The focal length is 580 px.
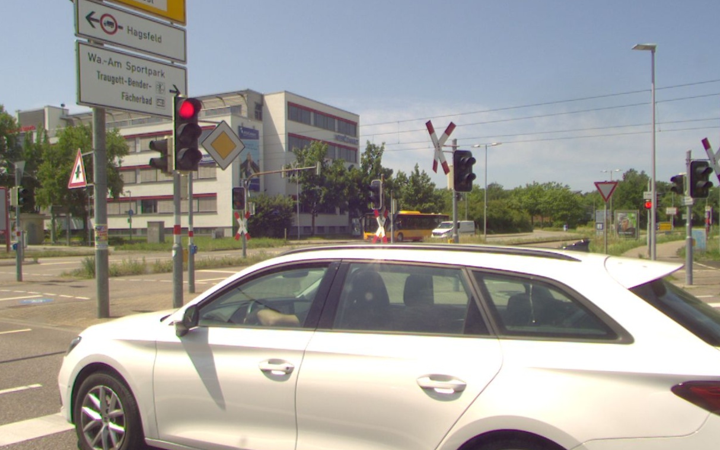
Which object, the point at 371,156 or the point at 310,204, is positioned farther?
the point at 371,156

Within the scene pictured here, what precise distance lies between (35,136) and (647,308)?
76.7m

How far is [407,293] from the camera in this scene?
3.61 metres

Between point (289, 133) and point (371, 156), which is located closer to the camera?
point (289, 133)

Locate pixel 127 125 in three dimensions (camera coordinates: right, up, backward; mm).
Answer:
(-24841, 10219, -61127)

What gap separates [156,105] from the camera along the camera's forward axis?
1123cm

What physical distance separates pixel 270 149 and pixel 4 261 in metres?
38.0

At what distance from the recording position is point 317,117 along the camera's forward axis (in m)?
67.0

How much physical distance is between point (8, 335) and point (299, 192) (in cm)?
5499

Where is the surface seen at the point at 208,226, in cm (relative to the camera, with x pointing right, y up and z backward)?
(-1508, -19, -5706)

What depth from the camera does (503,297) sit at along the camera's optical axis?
290cm

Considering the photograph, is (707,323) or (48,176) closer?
(707,323)

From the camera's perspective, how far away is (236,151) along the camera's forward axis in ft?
32.1

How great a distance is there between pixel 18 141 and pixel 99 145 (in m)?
18.9

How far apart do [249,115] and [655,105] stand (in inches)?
1842

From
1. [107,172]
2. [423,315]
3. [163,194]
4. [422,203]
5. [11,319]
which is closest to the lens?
[423,315]

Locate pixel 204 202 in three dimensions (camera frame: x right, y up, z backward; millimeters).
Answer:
(-15427, 2158, -57162)

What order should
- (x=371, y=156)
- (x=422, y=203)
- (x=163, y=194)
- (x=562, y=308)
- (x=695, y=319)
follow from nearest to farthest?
(x=695, y=319) < (x=562, y=308) < (x=163, y=194) < (x=371, y=156) < (x=422, y=203)

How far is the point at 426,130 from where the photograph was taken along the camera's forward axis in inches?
556

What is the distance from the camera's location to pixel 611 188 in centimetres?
2142

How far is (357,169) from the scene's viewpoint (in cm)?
6672

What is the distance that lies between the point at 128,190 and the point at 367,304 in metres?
63.4

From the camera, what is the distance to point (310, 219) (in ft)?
214
